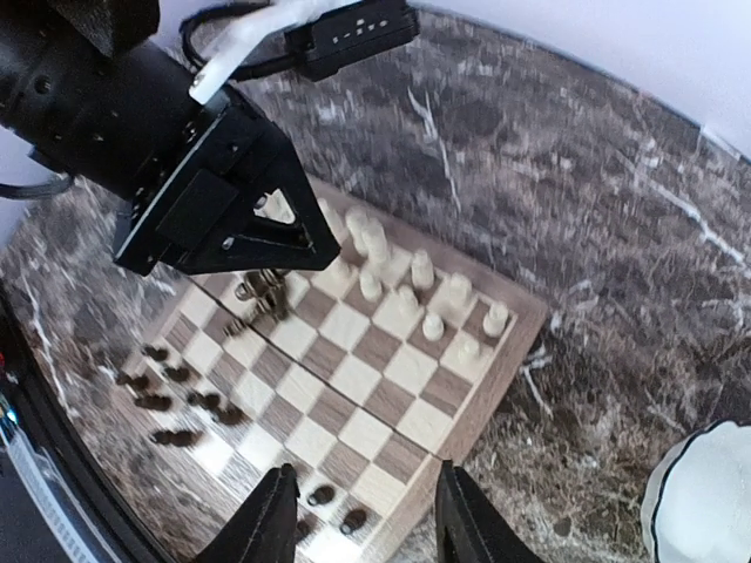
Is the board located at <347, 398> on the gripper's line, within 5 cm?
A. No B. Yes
A
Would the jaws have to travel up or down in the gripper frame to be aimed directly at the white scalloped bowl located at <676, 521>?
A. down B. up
A
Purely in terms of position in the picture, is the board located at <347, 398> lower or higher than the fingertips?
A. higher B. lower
A
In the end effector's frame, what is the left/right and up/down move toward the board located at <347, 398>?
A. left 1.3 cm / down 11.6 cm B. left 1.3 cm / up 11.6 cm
A
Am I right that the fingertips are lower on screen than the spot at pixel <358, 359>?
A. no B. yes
B
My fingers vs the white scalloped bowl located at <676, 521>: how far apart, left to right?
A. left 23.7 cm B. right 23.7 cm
B
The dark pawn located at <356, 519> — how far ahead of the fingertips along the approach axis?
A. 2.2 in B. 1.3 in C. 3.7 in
C
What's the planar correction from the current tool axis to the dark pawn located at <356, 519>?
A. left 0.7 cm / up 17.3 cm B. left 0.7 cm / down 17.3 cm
B
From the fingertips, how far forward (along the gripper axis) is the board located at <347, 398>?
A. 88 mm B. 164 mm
B
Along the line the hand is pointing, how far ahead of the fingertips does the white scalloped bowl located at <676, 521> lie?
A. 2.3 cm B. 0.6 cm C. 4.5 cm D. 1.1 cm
C
